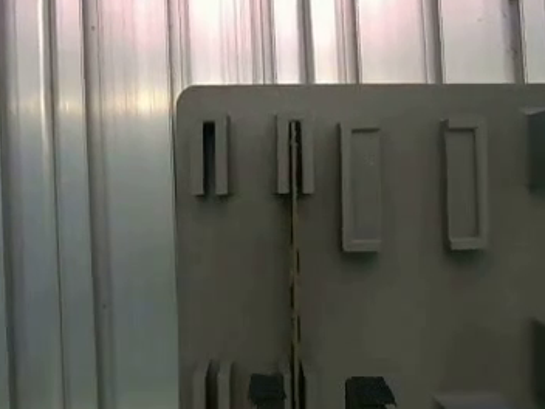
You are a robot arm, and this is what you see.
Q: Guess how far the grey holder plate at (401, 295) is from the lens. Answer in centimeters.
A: 28 cm from the camera.
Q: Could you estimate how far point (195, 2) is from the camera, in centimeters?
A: Close to 28 cm.
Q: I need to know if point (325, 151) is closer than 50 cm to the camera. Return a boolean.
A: True
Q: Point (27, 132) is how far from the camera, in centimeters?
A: I'd estimate 28 cm.
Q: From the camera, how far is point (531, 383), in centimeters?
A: The camera is 28 cm from point (531, 383).
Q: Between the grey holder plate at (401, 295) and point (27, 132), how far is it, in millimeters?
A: It comes to 187 mm.
